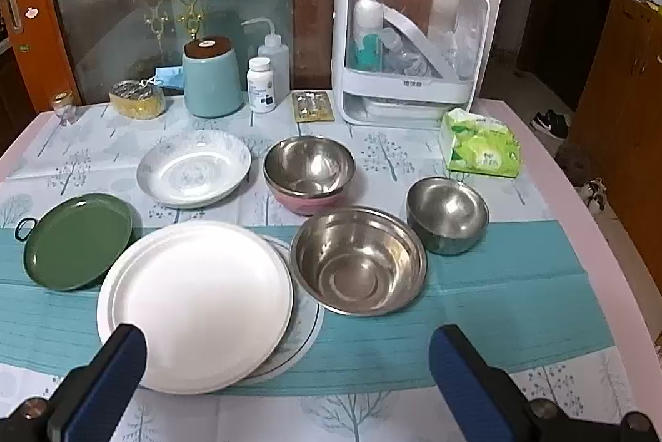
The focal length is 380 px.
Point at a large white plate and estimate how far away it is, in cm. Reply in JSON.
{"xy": [195, 303], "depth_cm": 42.3}
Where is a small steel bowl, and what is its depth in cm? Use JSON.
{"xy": [447, 213], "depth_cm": 46.8}
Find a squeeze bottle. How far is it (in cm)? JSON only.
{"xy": [274, 59], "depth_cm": 67.7}
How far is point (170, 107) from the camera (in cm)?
73.3
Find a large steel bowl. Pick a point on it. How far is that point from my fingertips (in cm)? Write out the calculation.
Where the fingertips would meet: at (290, 326), depth: about 12.9 cm
Large steel bowl: at (358, 260), depth: about 45.7 cm
Forward = object depth - fingertip depth = 45.7 - 12.9 = 32.8 cm
Right of the fingertips: about 8.5 cm
Down from the fingertips: about 1.1 cm
Straight-line distance = sqrt(forward^2 + right^2 + down^2) = sqrt(32.8^2 + 8.5^2 + 1.1^2) = 33.9 cm
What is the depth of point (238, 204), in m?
0.536
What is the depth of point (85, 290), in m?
0.433
